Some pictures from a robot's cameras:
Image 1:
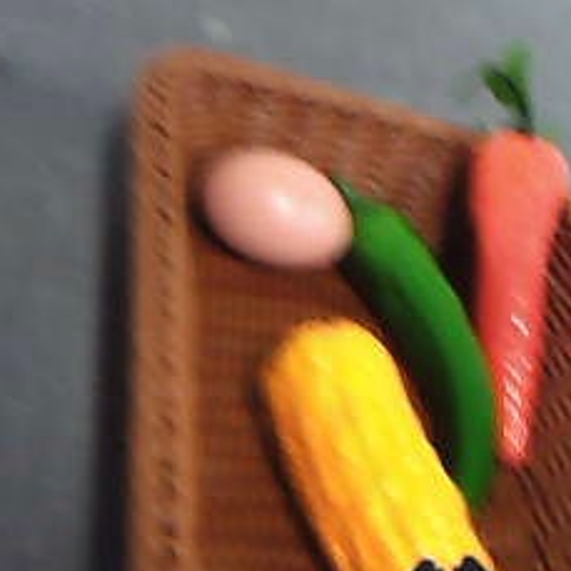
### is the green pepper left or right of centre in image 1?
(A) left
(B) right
(B) right

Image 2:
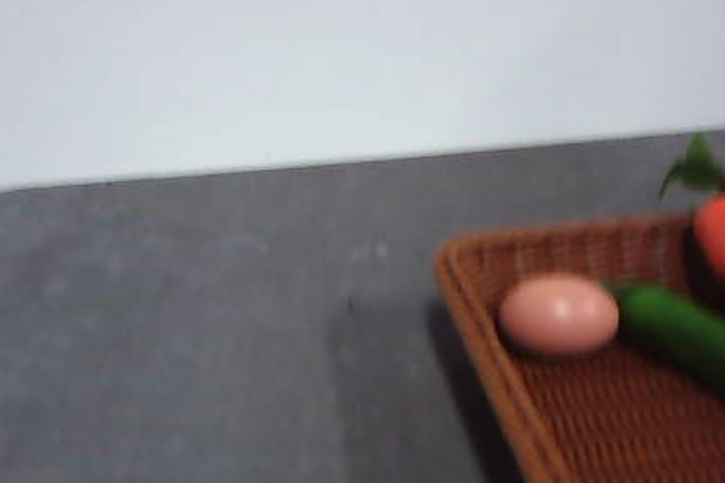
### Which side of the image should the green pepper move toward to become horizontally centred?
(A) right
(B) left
(B) left

